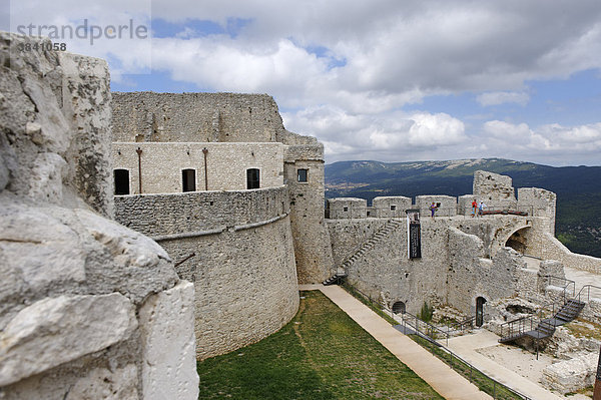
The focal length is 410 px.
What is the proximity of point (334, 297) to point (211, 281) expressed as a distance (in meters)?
7.71

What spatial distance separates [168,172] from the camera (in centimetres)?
1742

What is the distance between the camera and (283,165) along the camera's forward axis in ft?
65.8

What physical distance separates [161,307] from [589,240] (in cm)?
4770

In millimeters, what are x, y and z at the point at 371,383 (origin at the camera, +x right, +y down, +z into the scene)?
(1839, 4774, 10602)

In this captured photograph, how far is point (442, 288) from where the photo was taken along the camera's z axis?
22.5 meters

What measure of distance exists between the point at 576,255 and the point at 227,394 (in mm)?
19044

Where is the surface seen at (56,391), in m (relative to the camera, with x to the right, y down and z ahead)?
(-1.24, 0.97, 2.07)

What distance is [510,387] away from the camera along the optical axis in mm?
11305

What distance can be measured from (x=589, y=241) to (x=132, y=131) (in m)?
42.0

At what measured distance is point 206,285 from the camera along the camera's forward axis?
38.4 ft

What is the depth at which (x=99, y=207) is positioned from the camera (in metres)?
3.34

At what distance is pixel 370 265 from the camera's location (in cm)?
2095

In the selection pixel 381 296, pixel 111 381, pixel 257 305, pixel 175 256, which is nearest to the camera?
pixel 111 381

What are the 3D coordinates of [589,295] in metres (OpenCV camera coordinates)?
(11.19, 3.68, 15.76)

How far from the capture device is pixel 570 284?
16.6 metres

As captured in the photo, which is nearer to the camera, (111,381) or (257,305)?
(111,381)

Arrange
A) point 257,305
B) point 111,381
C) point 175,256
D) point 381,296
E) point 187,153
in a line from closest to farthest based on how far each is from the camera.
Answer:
point 111,381 → point 175,256 → point 257,305 → point 187,153 → point 381,296

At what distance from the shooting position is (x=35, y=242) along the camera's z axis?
2.03 metres

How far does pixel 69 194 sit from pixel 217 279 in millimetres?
9319

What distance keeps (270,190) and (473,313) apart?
12.6 m

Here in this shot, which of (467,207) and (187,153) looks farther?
(467,207)

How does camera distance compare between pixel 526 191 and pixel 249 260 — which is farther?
pixel 526 191
